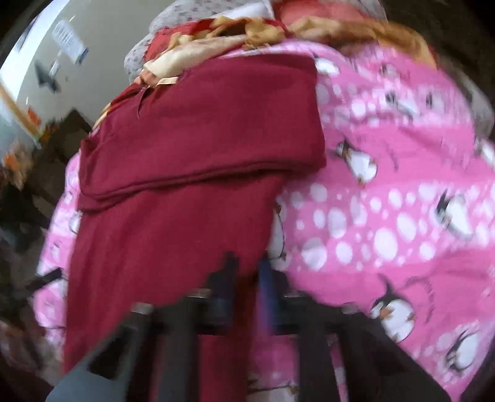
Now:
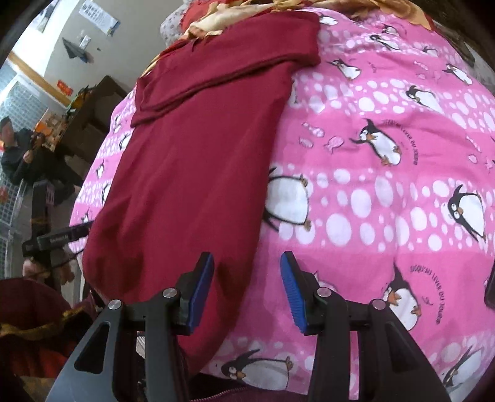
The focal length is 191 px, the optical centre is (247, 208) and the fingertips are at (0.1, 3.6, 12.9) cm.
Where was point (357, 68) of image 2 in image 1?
[370, 157]
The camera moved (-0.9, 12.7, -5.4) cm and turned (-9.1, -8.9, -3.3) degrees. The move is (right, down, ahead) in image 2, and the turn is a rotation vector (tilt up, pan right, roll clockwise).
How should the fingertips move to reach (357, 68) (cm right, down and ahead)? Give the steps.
In image 1: (370, 157)
Lens distortion: too large to triangulate
Depth ~ 17.0 cm
Right of the camera ~ 14.5 cm
Down from the camera ~ -18.6 cm
From the fingertips = (right, down, depth) - fingertips = (14.5, -18.6, 17.0) - (0.1, 3.6, 12.9) = (14.4, -22.2, 4.1) cm
Would closing now pinch that exact spot? no
